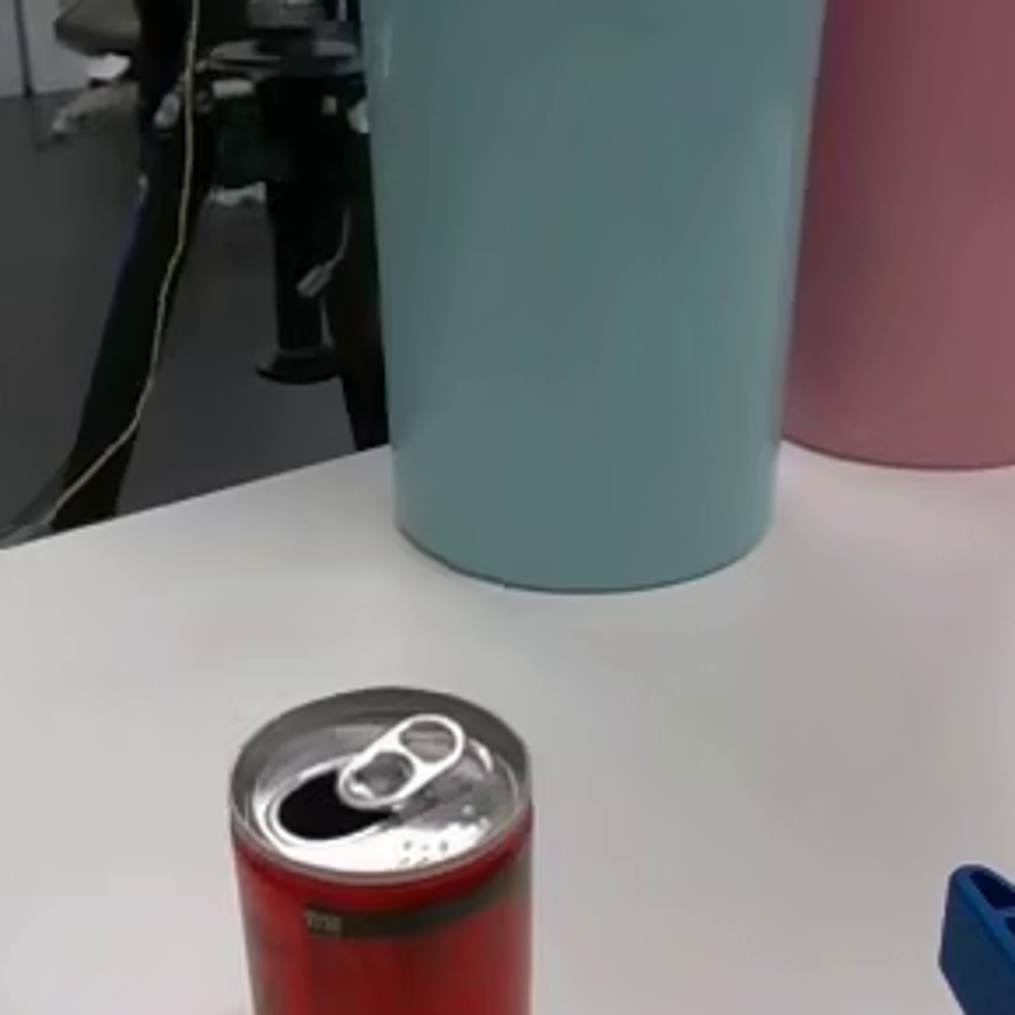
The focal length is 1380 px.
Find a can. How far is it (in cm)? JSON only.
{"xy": [386, 985], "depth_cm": 22.4}
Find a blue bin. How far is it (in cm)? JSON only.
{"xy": [589, 246], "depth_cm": 43.4}
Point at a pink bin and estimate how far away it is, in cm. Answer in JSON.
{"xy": [960, 176], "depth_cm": 52.1}
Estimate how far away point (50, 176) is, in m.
4.962
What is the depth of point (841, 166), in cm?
54.2
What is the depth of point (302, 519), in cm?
55.7
